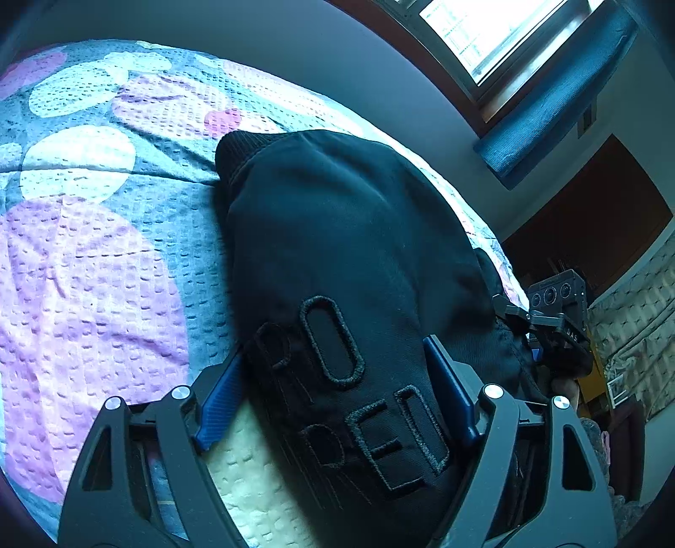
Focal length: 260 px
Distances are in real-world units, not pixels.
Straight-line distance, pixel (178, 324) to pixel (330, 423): 7.6 cm.
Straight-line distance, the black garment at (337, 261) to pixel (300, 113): 26.3 cm.
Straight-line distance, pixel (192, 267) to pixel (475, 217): 65.5 cm.
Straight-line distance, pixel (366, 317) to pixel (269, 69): 58.0 cm.
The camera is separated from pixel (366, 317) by 8.7 cm.
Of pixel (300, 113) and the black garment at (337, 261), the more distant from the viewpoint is pixel (300, 113).
